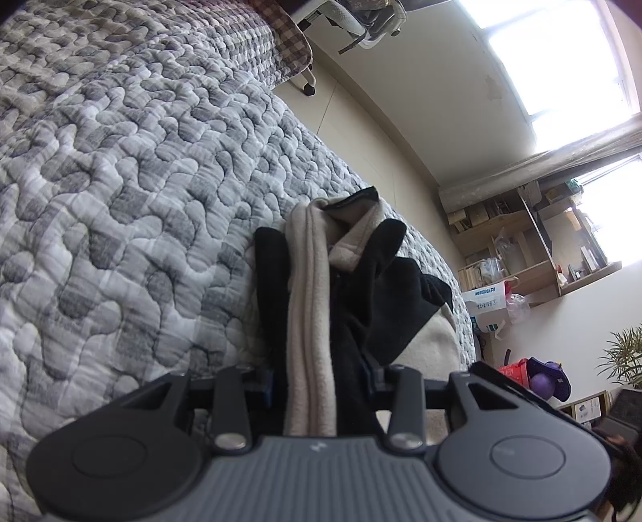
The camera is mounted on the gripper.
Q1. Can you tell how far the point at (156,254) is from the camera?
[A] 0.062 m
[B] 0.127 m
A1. B

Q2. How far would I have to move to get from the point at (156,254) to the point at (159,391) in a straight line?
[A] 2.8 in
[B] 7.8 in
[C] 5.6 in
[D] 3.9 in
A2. A

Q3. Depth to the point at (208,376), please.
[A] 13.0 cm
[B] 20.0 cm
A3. A

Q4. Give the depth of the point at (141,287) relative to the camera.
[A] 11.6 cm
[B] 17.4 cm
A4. A

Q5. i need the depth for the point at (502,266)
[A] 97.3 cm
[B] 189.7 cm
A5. B

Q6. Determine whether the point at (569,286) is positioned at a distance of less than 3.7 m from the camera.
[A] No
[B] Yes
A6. B

